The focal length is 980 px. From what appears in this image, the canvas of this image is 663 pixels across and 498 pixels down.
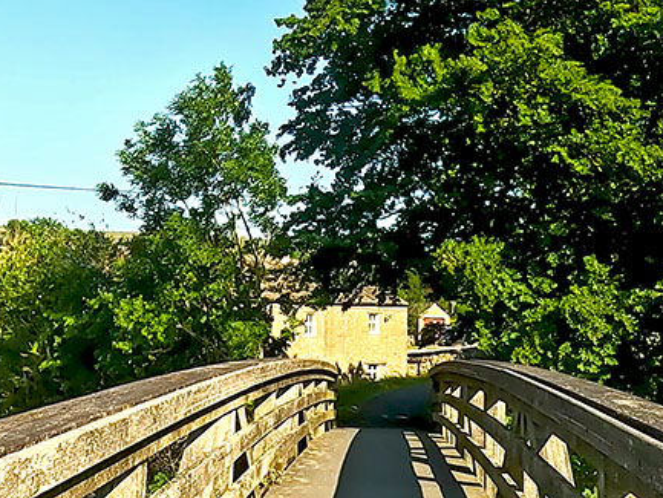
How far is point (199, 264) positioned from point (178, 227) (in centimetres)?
119

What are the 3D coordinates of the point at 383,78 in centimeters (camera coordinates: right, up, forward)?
(115, 375, 2135)

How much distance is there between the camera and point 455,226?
22034mm

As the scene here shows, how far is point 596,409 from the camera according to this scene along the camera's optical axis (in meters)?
3.76

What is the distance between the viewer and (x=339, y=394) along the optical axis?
35.7m

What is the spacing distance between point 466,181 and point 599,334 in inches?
210

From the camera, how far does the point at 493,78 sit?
17.5m

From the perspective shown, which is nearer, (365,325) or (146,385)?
(146,385)

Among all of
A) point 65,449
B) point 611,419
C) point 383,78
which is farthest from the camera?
point 383,78

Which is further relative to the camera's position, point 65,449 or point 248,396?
point 248,396

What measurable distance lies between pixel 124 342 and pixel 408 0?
466 inches

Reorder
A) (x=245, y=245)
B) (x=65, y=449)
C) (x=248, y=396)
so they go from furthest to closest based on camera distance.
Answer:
1. (x=245, y=245)
2. (x=248, y=396)
3. (x=65, y=449)

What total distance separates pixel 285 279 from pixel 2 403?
40.1ft

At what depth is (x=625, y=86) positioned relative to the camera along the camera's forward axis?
65.3ft

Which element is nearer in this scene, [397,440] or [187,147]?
[397,440]

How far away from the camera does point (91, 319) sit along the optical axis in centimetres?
2955

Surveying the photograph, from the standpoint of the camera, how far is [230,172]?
2851 centimetres

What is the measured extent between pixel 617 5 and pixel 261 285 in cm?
1485

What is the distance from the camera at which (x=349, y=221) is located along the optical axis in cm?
2184

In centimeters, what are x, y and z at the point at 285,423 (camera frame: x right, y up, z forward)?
(-41, -156, 887)

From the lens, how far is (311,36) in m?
20.8

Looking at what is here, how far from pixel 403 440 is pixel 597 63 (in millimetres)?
10715

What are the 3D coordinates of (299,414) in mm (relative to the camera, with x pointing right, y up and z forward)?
(-334, -1715, 10293)
